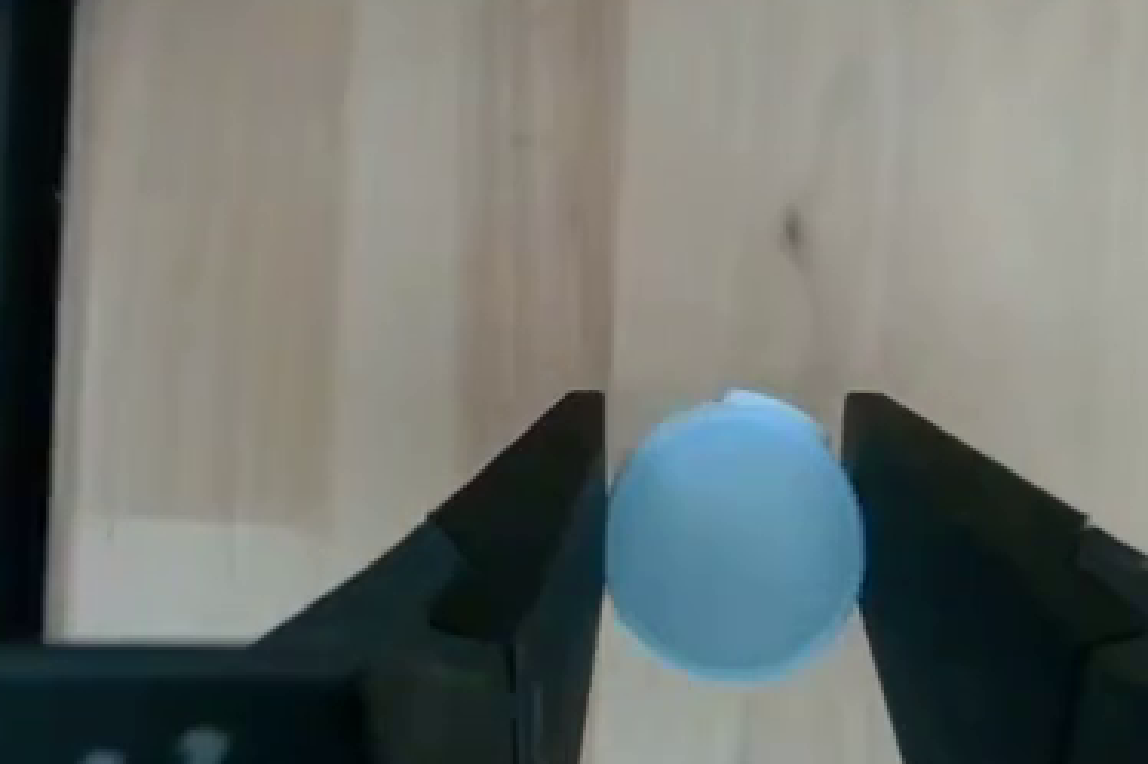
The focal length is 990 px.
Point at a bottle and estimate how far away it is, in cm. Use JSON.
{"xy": [729, 538], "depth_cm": 9.4}
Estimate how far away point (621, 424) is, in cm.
16.6
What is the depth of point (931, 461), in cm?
8.4
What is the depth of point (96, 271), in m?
0.170
